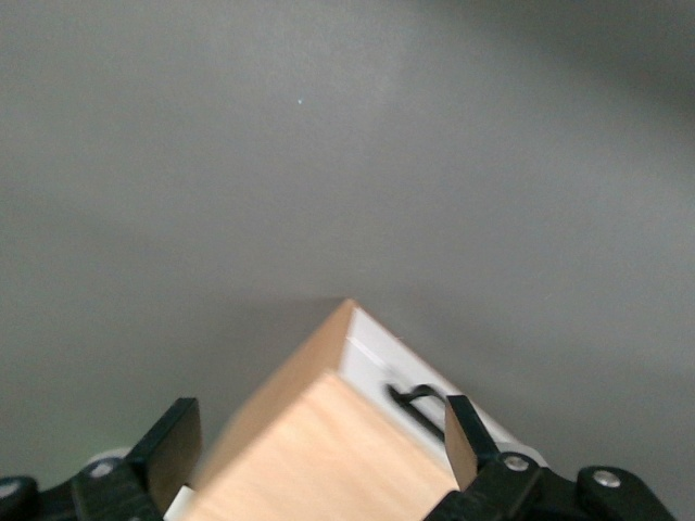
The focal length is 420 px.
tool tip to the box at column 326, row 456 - 235 millimetres.
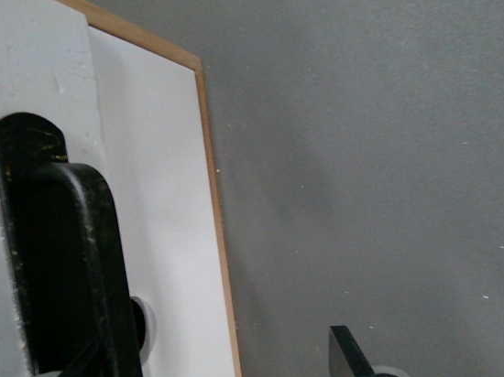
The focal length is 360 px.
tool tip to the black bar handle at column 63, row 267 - 80 millimetres.
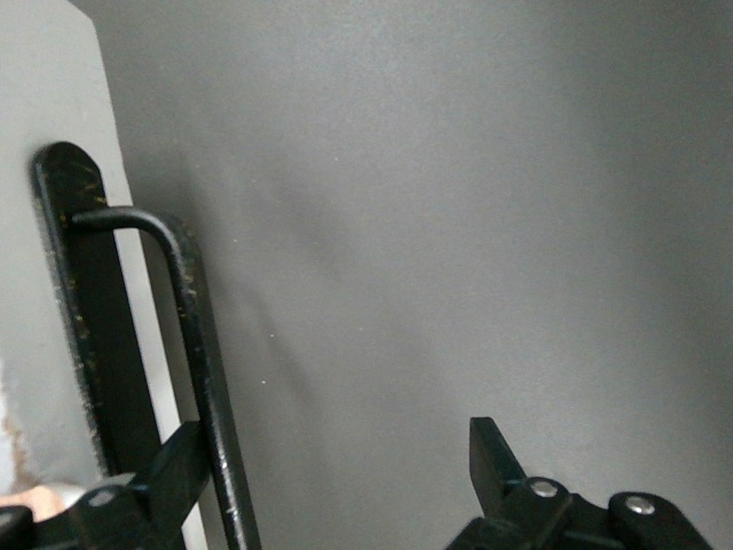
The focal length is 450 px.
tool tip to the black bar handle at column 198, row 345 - 67 millimetres.
